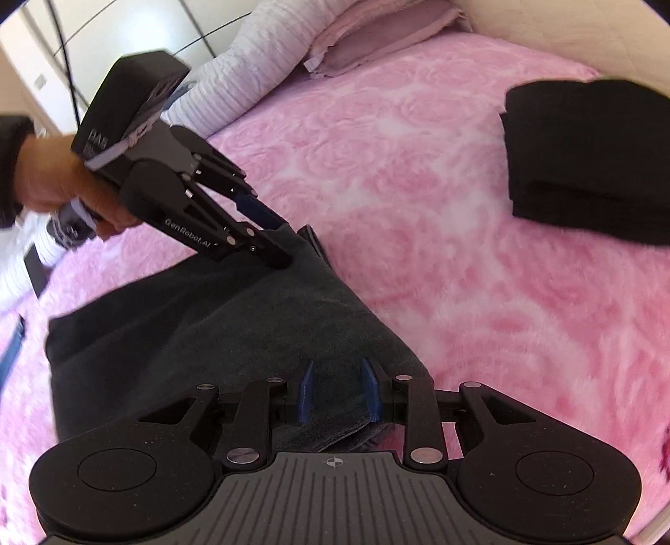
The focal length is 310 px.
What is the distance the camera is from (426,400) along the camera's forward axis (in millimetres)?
78

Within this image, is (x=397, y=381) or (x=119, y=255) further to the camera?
(x=119, y=255)

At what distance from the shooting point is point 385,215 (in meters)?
0.284

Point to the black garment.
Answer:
[586, 159]

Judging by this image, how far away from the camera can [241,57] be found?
1.526ft

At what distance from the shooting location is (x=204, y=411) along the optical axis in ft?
0.236

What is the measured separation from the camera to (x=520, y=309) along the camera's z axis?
7.19 inches

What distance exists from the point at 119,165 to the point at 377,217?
22.2cm

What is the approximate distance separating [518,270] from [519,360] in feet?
0.231

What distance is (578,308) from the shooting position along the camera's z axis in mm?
158

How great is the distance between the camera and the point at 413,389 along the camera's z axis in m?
0.085

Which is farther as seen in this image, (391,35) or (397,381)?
(391,35)

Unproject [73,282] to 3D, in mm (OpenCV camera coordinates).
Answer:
(-576, -25, 533)

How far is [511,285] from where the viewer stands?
7.68 inches

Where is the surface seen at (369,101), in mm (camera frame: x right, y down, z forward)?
(64, -302, 424)

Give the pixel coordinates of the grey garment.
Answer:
(209, 318)

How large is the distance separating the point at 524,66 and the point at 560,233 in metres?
0.370

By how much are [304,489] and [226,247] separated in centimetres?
18.5
